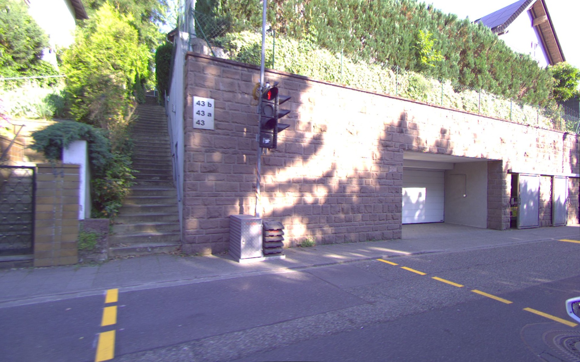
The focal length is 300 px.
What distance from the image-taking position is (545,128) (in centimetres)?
1232

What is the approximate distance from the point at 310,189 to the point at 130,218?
13.4ft

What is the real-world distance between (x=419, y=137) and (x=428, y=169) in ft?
14.5

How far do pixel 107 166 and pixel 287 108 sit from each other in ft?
12.8

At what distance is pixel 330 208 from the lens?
24.4 feet

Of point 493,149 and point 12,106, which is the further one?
point 493,149

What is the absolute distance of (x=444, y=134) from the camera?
30.8 feet

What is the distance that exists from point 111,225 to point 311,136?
4.65 m

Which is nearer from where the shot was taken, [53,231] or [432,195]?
[53,231]

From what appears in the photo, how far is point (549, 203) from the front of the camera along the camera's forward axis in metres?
12.4

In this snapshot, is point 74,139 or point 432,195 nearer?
point 74,139

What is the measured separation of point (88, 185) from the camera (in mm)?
6019

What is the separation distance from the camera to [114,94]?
601 centimetres

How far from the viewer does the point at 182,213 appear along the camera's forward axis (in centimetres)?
581

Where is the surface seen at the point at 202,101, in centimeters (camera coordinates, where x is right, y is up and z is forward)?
(-181, 158, 598)

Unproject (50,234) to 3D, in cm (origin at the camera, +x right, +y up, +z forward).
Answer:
(-393, -81, 483)

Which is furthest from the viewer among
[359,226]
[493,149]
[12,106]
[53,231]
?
[493,149]

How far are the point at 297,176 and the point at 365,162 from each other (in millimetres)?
2117

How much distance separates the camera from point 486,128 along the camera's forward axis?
10467 millimetres

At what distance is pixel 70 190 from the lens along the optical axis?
5.04m

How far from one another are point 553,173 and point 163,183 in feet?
50.1

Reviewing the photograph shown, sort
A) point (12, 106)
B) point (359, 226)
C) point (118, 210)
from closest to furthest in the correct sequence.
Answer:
point (118, 210) < point (359, 226) < point (12, 106)

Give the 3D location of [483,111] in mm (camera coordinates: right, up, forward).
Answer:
(7595, 2722, 11806)
